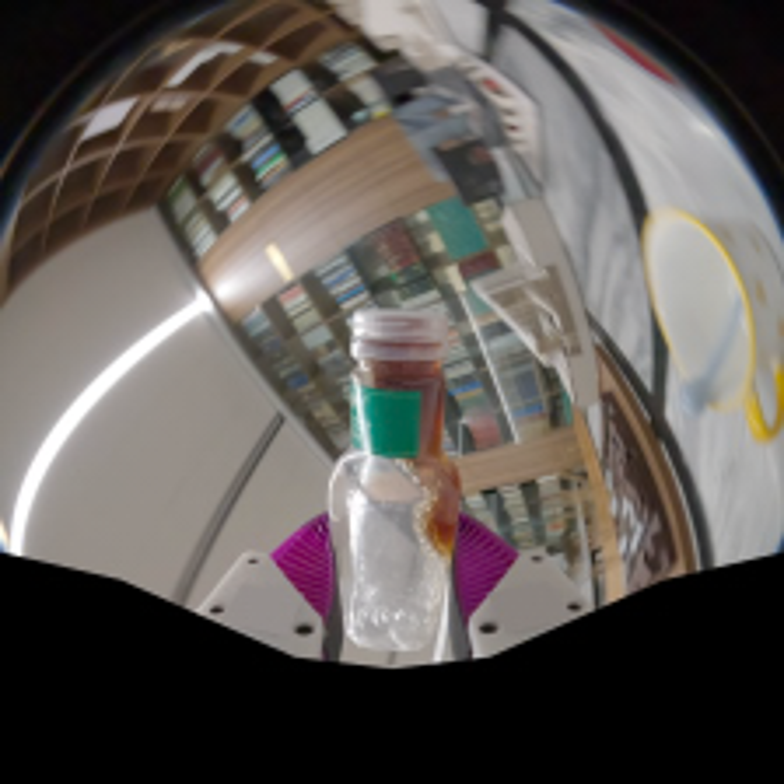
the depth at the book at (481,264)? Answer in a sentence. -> The estimated depth of the book at (481,264) from the camera is 196.7 cm.
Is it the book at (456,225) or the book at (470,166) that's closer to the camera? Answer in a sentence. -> From the camera's viewpoint, the closer of the book at (456,225) and the book at (470,166) is the book at (470,166).
